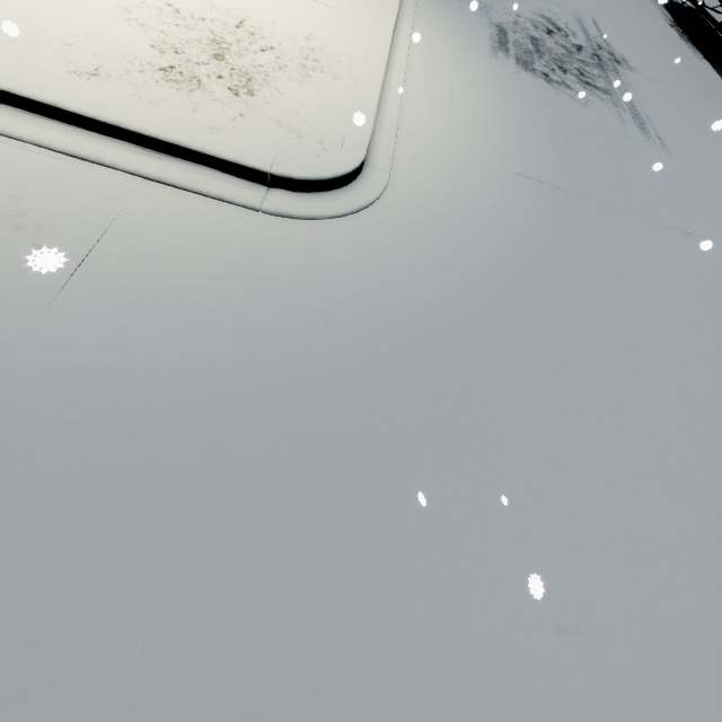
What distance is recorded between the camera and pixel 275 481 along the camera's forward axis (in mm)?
2867

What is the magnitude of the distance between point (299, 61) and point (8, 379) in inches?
230

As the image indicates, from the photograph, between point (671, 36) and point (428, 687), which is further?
point (671, 36)

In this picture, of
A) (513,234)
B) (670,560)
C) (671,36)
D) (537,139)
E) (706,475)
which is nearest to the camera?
(670,560)

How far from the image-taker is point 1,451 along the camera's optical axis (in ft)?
8.26

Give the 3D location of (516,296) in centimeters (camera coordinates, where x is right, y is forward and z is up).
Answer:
(200, 466, 84)

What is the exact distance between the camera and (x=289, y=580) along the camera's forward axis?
8.46 feet

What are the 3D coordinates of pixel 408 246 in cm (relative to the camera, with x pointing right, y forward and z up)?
(61, 460, 146)

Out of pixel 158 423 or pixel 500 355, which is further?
pixel 500 355

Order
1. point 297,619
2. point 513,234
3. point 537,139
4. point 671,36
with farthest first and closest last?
1. point 671,36
2. point 537,139
3. point 513,234
4. point 297,619

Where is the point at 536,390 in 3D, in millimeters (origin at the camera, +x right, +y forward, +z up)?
(1930, 3973, -329)

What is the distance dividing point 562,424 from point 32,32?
302 inches

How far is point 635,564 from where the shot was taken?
130 inches

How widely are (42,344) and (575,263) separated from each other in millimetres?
6383

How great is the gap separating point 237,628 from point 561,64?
43.9 feet

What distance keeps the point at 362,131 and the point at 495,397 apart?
4.07m

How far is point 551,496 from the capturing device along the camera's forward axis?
3.41 metres

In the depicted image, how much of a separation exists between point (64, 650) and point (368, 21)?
9.83 meters

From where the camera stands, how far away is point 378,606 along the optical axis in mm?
2643

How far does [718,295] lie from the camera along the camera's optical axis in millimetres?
5945

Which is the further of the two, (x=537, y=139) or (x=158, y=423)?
(x=537, y=139)

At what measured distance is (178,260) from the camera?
3.63 m

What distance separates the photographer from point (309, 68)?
5.59 metres
